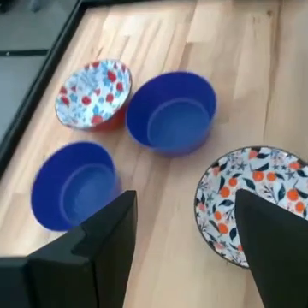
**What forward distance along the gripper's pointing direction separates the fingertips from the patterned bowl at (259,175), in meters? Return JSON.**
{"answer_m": 0.183}

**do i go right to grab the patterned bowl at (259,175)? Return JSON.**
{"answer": true}

